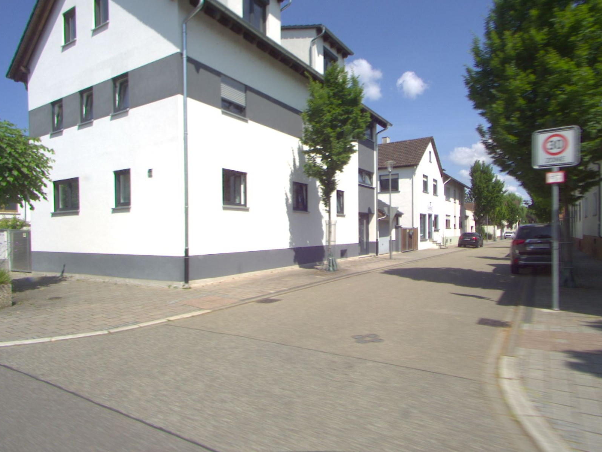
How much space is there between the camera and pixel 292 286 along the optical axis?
10.5 m

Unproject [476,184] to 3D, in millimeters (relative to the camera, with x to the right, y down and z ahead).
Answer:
(20042, -4556, 41627)

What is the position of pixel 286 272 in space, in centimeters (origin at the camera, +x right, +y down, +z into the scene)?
(-53, 164, 1339)

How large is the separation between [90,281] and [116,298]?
379cm

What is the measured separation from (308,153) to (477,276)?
6993mm

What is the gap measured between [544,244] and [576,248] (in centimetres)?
302

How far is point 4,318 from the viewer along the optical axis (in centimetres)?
743

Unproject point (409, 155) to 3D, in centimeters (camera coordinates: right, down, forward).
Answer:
(907, -563, 3063)

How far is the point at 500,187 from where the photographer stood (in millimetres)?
42404

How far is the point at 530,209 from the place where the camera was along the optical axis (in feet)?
101

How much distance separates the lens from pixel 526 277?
11.8 m

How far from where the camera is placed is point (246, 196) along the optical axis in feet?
41.2

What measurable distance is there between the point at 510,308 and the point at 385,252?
1682 cm

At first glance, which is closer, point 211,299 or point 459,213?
point 211,299

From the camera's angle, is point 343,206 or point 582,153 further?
point 343,206

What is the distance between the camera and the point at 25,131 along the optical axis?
10.2 m

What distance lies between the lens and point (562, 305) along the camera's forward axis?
6892mm

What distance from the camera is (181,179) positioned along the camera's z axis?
10.3m

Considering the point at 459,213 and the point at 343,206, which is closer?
the point at 343,206

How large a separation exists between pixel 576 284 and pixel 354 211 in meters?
11.6

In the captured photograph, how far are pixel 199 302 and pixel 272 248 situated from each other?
5.38 meters

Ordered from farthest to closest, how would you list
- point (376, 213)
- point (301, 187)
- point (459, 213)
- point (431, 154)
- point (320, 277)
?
point (459, 213), point (431, 154), point (376, 213), point (301, 187), point (320, 277)

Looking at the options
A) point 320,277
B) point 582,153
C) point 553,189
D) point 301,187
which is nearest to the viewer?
point 582,153
